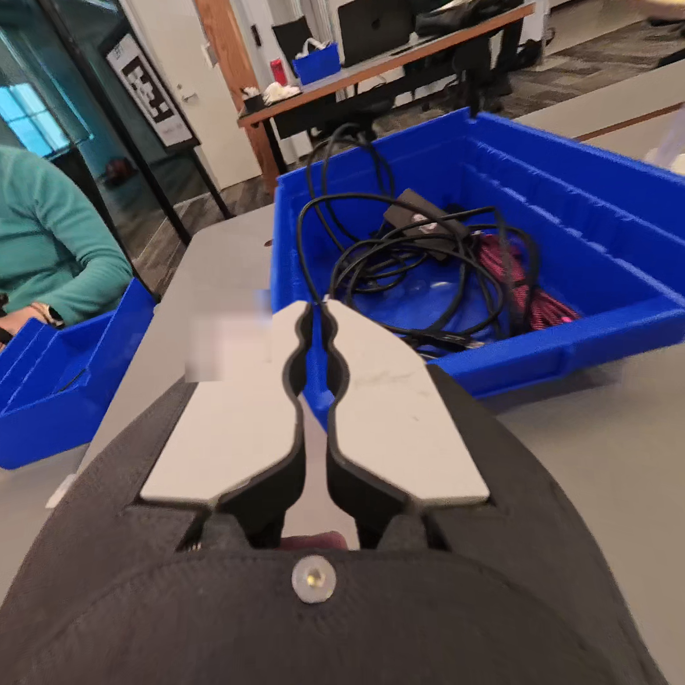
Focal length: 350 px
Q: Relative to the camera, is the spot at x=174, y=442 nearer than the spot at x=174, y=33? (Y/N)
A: Y
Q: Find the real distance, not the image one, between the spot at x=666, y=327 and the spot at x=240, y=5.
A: roughly 412.3 cm
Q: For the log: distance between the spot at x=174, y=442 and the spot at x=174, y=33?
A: roughly 426.6 cm
